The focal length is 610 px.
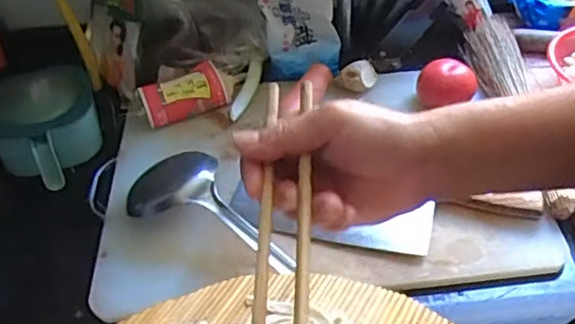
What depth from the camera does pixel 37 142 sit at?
72.8 cm

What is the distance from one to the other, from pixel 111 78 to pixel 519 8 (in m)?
0.612

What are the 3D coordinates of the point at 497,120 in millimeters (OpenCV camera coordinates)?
(125, -25, 355)

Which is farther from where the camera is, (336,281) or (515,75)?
(515,75)

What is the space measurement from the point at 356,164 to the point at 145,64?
0.567 metres

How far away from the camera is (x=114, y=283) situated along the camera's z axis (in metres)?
0.650

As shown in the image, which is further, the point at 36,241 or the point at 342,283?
the point at 36,241

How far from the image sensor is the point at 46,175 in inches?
29.73

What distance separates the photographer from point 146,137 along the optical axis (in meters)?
0.788

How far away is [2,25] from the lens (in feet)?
3.006

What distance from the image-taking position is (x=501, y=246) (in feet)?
2.119

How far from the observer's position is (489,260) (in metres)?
0.643

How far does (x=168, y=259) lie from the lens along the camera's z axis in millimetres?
671

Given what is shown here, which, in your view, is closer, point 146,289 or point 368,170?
point 368,170

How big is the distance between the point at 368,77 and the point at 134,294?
0.411 meters

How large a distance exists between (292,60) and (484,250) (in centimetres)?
38.6

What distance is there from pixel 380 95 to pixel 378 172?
504 mm

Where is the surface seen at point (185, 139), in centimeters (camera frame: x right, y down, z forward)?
(-12.8, -3.0, 79.3)

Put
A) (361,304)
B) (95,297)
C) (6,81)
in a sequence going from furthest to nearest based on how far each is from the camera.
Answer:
(6,81) > (95,297) > (361,304)

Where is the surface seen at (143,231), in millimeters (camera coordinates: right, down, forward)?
(-159, 75, 712)

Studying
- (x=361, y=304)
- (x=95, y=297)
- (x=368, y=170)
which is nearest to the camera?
(x=368, y=170)

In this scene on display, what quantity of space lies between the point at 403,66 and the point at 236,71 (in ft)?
0.815

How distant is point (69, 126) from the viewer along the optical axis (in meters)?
0.754
